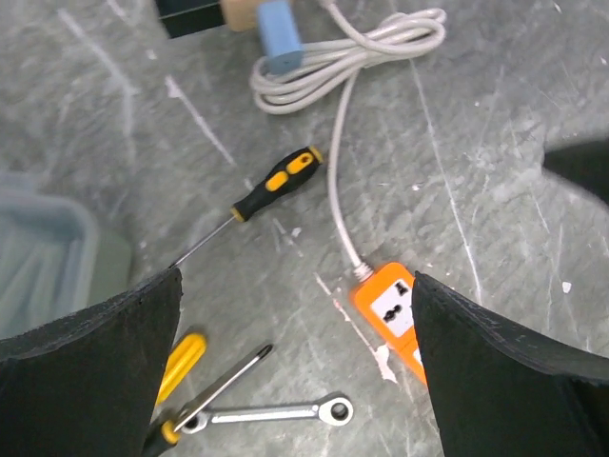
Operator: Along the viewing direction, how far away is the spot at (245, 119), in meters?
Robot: 0.360 m.
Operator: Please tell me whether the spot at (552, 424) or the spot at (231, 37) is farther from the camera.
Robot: The spot at (231, 37).
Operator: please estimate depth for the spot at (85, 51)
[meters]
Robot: 0.359 m.
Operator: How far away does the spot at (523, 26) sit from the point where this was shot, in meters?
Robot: 0.382 m.
